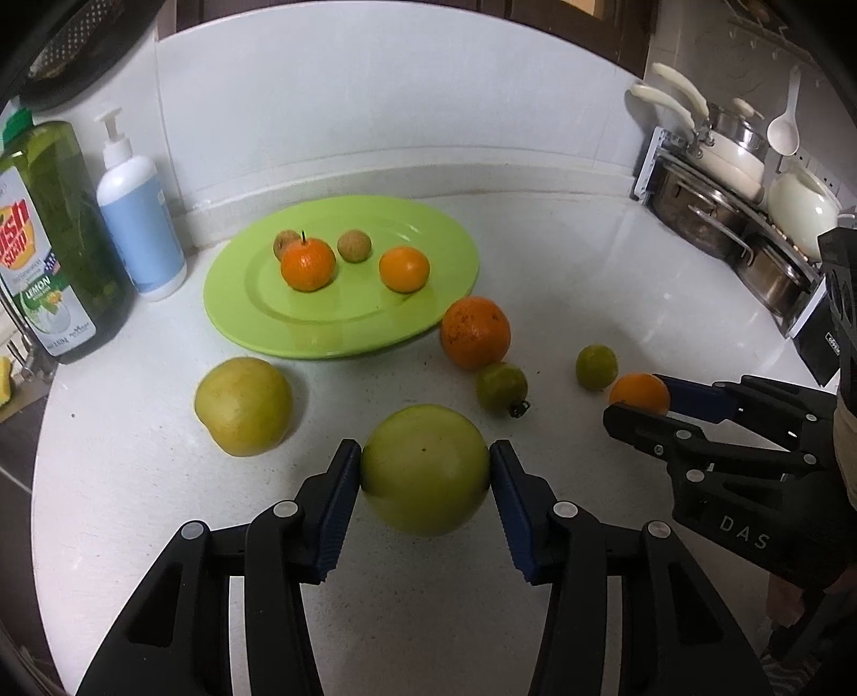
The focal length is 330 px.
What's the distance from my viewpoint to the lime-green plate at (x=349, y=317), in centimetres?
21.3 centimetres
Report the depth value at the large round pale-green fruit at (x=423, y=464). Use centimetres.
9.7 centimetres
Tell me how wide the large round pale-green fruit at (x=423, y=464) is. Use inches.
1.7 inches
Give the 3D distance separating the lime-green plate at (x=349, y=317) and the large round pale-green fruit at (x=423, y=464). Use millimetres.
141 millimetres
